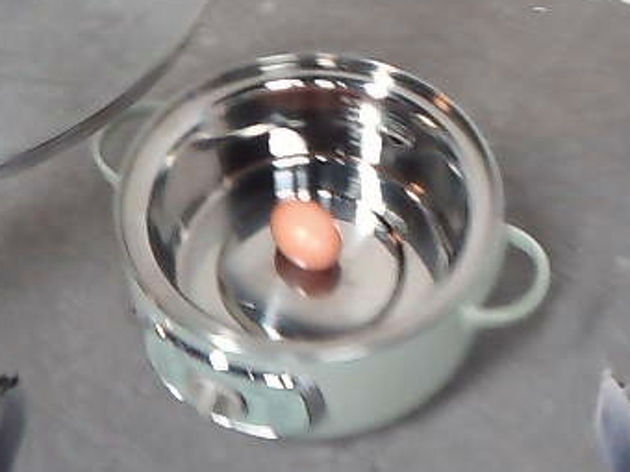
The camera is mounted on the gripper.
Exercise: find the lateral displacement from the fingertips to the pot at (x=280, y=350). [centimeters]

2.6 centimeters left.

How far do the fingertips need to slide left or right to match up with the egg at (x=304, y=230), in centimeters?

Something like 1.5 centimeters left.

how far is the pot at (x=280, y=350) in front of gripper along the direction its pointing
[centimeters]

Roughly 28.9 centimeters ahead of the tips.

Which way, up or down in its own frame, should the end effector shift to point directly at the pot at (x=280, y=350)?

It's down.

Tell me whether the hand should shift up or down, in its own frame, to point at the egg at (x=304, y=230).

Move down.

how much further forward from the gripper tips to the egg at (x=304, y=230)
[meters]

Looks like 0.396 meters.

